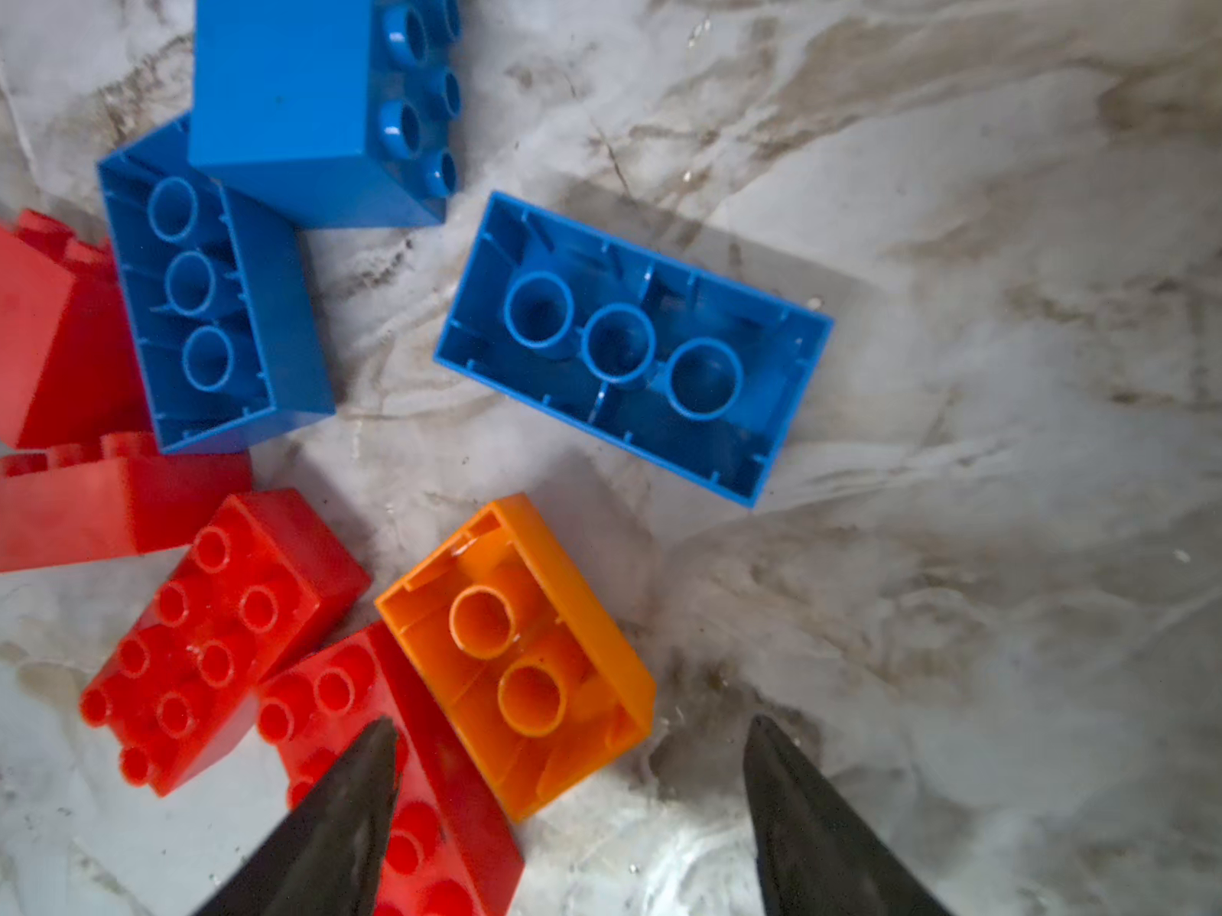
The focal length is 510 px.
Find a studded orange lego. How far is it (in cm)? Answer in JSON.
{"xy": [538, 680], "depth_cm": 10.4}
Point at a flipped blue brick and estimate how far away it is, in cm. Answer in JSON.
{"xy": [609, 342], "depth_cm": 9.9}
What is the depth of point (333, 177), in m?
0.104
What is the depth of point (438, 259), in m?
0.123
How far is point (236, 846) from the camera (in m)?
0.138
